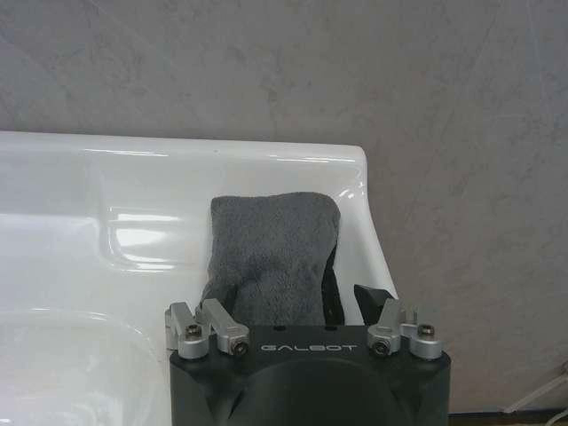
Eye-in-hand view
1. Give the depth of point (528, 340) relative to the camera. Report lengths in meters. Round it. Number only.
0.59
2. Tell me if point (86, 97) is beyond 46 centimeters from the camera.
No.
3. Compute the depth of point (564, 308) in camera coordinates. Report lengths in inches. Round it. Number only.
21
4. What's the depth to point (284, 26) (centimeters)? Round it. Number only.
24
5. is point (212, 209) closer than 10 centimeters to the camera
No.
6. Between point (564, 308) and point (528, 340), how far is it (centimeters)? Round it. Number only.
10
